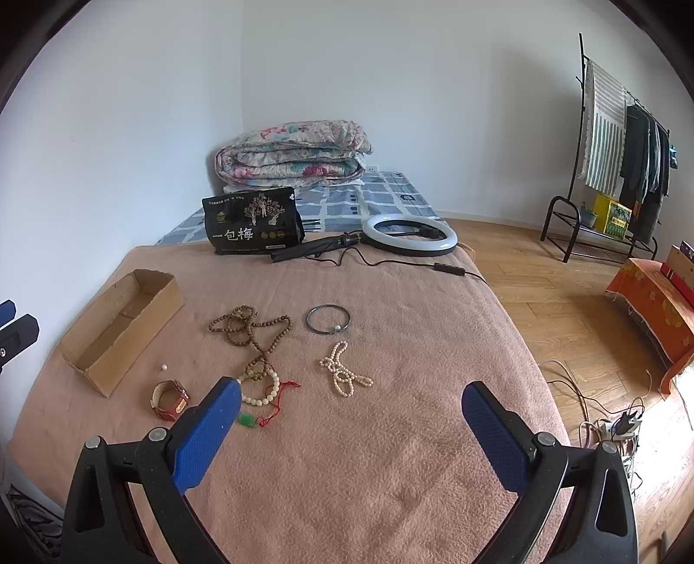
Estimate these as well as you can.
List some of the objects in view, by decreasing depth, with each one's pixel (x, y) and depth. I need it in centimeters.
folded floral quilt: [325, 152], 107.3 cm
white ring light: [411, 247], 57.9 cm
black snack bag: [264, 221], 56.1 cm
brown wooden bead necklace: [241, 319], 41.6 cm
pearl necklace: [332, 363], 34.6 cm
red wristwatch: [172, 414], 26.0 cm

